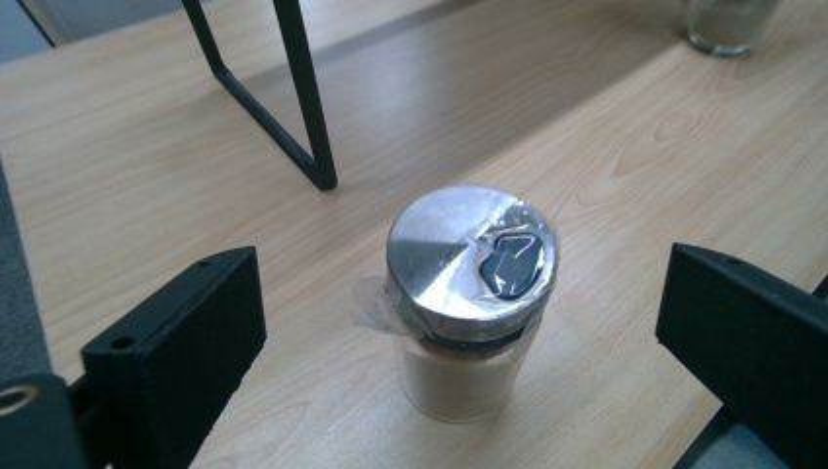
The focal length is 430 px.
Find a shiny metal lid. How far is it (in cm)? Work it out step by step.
Location: (485, 307)
Edge pixels: (389, 265), (555, 265)
Apparent size = 555 - 389 = 166 px
True size ≈ 6.8 cm
Distance = focal length · true size / apparent size = 430 · 6.8 / 166 = 17.6 cm
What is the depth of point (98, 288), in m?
0.350
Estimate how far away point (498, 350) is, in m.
0.185
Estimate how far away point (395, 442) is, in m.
0.275
